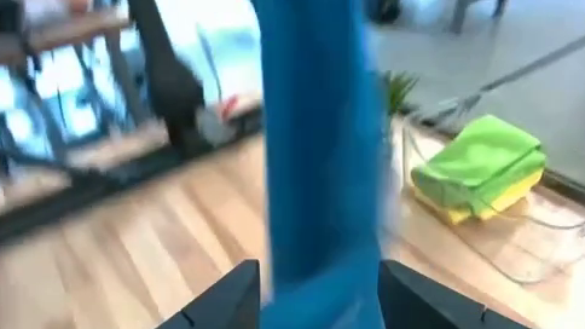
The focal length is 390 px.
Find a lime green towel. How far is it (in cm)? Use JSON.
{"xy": [493, 155], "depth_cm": 50.9}
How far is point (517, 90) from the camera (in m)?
2.486
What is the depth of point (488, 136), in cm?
52.9
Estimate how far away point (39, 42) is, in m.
1.278
